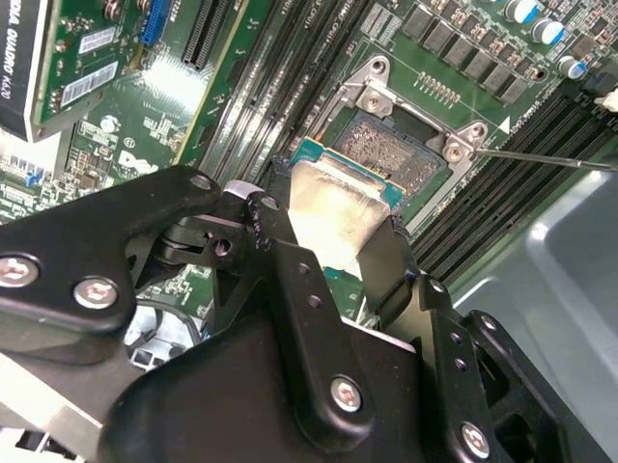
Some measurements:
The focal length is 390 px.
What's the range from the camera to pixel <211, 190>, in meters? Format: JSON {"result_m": 0.106}
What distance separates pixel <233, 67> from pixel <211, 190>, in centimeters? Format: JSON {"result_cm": 6.2}
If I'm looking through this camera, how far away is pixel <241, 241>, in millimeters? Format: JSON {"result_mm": 107}
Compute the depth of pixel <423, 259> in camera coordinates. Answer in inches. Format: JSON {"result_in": 8.6}
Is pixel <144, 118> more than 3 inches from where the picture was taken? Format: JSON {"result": true}
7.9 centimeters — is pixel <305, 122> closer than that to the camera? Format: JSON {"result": false}
